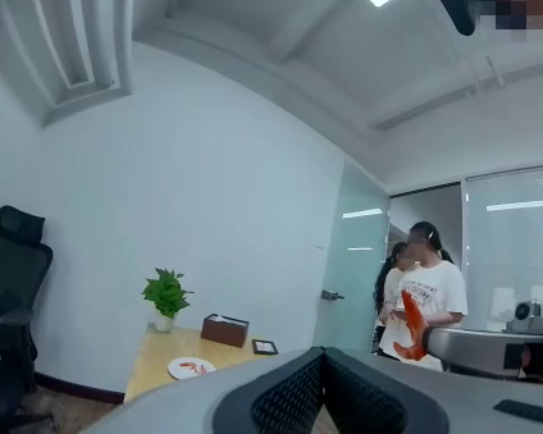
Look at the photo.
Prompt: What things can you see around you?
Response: Table, plant, plate, tissue box, chair, door, two people

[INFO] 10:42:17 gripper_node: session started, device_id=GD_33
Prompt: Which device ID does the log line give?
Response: The device ID in the log line is GD_33.

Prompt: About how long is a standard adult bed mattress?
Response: About 2 metres

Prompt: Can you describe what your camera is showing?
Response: It shows an office-like room with white walls, a small wooden table holding a few items, a black chair, and two people near a glass door.

Prompt: What depth would a depth sensor at the camera report for the plate at (190, 368) in m? A rough figure will do.
Response: 0.5m.

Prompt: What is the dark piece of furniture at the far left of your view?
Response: A black office chair

